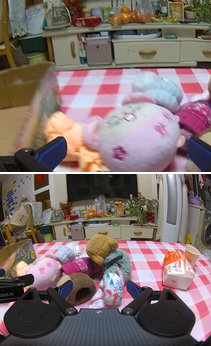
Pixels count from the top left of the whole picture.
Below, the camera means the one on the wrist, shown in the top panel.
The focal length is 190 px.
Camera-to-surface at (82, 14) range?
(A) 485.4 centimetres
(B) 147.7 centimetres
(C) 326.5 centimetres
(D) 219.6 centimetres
B
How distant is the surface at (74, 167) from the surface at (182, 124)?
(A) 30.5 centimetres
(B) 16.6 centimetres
B
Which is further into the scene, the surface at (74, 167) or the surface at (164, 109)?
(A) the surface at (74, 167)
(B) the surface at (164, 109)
A
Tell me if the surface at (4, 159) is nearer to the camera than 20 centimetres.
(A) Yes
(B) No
A
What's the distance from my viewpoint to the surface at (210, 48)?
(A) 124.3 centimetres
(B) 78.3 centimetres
A
